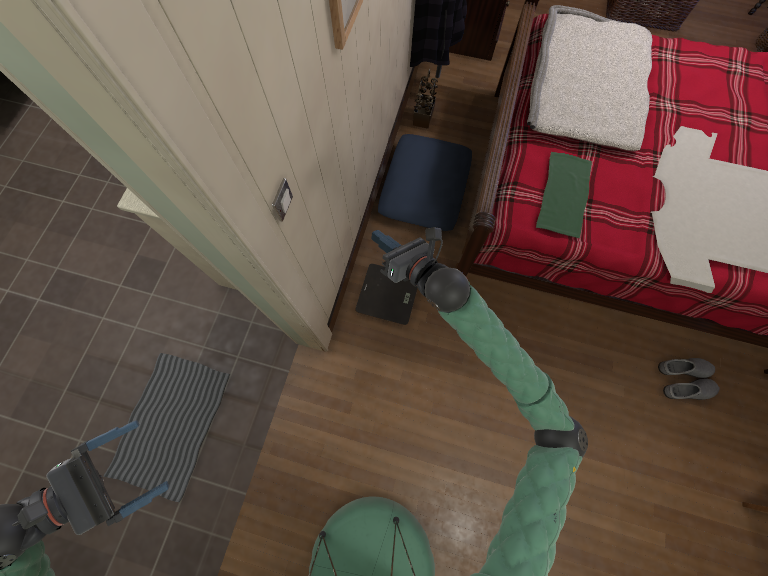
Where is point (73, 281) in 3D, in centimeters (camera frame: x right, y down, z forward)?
(-176.8, -3.7, 226.1)

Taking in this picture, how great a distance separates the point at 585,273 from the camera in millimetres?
1789

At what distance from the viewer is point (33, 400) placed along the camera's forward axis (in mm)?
2047

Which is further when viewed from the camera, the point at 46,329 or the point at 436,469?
the point at 46,329

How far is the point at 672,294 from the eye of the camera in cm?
173.5

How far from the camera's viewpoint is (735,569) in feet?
5.88

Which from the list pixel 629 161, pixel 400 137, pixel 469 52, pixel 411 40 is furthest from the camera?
pixel 469 52

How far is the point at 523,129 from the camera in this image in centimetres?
187.4

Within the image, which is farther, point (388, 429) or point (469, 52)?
point (469, 52)

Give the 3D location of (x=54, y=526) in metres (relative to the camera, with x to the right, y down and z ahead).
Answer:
(-0.508, 0.368, 0.613)

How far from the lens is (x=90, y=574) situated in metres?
1.80

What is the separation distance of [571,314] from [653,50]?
4.593 feet

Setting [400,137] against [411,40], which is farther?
[400,137]

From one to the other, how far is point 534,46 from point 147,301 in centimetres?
249.4

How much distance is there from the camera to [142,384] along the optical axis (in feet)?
6.80

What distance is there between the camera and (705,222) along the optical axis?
5.495 ft

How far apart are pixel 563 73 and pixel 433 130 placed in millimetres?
889

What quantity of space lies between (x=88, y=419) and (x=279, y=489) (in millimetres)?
1048

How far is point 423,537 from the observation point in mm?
1684

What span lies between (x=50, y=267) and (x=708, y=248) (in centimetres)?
332.5

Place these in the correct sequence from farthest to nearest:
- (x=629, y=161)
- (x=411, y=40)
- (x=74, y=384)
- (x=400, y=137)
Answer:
(x=400, y=137) > (x=411, y=40) > (x=74, y=384) > (x=629, y=161)

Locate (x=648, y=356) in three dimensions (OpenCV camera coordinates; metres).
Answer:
(1.405, 0.364, 2.110)

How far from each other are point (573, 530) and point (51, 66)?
2.33m
